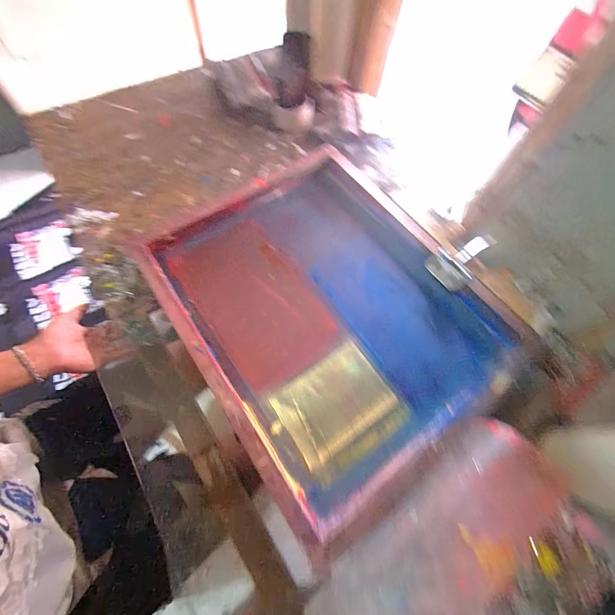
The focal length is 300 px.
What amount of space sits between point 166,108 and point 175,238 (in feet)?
1.418

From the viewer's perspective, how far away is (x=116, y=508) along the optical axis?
0.417 metres

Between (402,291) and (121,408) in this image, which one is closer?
(121,408)

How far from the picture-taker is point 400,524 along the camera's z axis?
357 mm

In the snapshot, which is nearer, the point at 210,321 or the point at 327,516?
the point at 327,516

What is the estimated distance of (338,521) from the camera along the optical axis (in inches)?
14.60

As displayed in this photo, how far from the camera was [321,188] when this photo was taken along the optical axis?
0.625 metres

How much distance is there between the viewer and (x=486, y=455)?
374 millimetres

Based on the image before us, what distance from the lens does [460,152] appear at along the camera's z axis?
100.8 centimetres

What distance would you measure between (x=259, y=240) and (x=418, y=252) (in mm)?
295

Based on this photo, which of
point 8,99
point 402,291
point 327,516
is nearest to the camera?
point 327,516

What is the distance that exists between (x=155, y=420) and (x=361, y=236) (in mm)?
493

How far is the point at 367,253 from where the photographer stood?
0.579 m

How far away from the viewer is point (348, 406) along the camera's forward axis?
17.45 inches

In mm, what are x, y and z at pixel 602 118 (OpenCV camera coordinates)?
(424, -272, 428)

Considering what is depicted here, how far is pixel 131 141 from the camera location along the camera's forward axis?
680 millimetres

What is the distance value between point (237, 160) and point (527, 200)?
588 mm

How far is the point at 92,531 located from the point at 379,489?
0.385 m

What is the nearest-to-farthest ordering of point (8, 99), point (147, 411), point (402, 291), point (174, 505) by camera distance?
point (174, 505)
point (147, 411)
point (402, 291)
point (8, 99)

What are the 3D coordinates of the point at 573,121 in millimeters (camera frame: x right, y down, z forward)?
(402, -281, 448)

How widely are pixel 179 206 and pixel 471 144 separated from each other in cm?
95.4

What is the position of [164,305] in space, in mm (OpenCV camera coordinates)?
(-228, -4, 475)

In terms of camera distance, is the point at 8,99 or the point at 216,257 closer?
the point at 216,257
